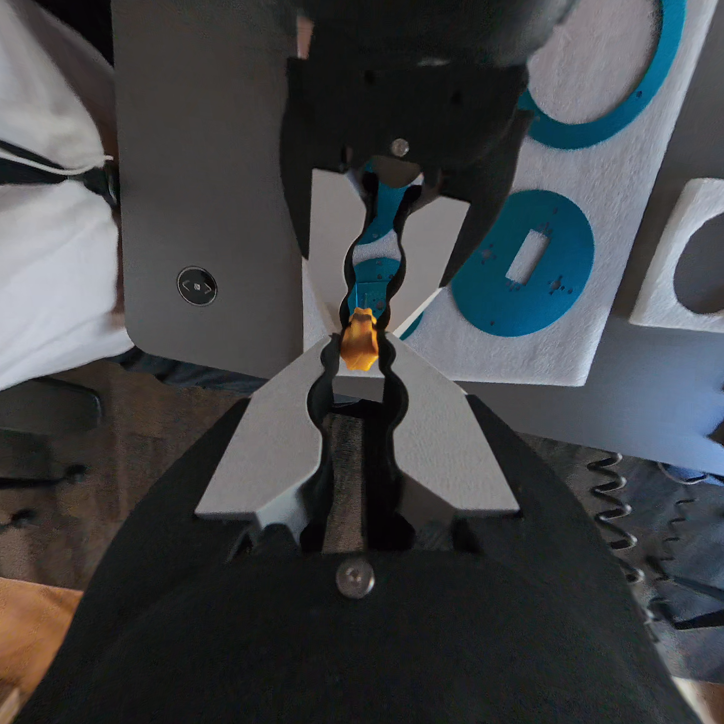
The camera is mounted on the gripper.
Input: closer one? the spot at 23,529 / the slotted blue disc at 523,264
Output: the slotted blue disc at 523,264
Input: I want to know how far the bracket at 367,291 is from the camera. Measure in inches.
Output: 10.8 inches
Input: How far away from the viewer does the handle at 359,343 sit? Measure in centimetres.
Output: 13.7 centimetres
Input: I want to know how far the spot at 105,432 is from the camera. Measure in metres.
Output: 1.167 metres
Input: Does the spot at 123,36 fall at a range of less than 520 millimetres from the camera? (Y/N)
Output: Y
